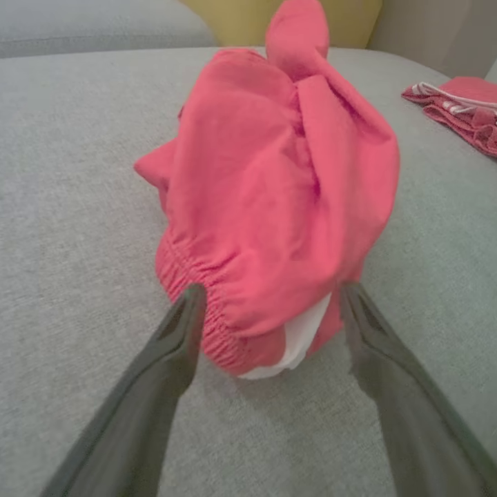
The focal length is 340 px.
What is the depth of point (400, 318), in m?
0.195
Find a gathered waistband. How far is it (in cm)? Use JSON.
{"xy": [215, 337], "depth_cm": 12.0}
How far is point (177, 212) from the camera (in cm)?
13.2
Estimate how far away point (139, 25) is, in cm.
50.1
